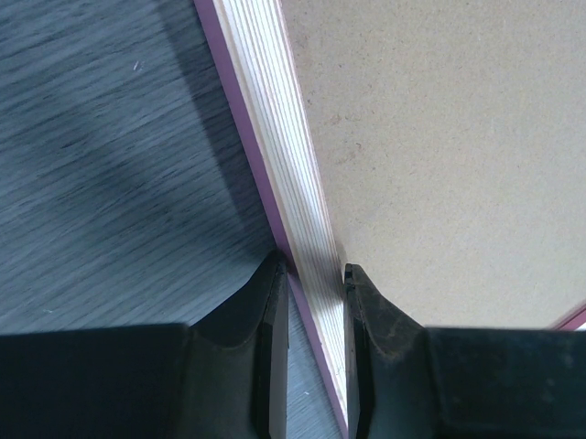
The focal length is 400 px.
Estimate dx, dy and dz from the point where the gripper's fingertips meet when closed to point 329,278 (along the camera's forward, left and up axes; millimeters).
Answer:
(8, -4, -5)

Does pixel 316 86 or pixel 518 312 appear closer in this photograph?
pixel 316 86

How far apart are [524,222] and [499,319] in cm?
7.7

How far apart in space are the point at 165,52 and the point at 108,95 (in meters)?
0.02

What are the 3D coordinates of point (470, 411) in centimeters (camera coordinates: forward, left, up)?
(3.5, -1.7, -1.8)

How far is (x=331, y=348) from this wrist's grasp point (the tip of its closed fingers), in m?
0.05

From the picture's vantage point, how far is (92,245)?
12.1 centimetres

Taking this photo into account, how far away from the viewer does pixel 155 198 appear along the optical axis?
4.82 inches

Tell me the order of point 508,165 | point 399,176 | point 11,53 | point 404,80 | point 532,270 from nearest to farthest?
point 11,53
point 404,80
point 399,176
point 508,165
point 532,270

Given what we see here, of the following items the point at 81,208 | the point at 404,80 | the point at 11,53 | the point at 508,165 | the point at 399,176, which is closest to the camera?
the point at 11,53

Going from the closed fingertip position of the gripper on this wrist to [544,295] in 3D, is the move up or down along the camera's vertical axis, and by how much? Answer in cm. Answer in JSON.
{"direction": "down", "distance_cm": 3.5}

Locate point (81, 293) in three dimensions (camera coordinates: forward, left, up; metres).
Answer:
(0.127, 0.065, -0.023)

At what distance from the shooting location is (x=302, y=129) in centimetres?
12.2

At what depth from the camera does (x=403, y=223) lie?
169 mm

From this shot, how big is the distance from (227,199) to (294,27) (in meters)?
0.06

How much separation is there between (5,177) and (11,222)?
13mm

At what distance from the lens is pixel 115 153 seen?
11.2 cm

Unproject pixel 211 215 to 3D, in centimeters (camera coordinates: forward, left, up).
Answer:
(13.3, 2.6, 0.1)

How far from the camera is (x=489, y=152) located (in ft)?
0.56

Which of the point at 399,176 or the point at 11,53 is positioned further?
the point at 399,176

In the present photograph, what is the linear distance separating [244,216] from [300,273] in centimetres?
3.1

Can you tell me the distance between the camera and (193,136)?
0.12 m

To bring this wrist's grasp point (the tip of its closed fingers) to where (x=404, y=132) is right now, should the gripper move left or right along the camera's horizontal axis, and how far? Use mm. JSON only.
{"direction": "right", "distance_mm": 32}

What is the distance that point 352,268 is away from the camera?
5.29 inches

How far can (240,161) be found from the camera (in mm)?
128

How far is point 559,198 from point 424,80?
13.5 cm

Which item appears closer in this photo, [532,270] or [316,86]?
[316,86]
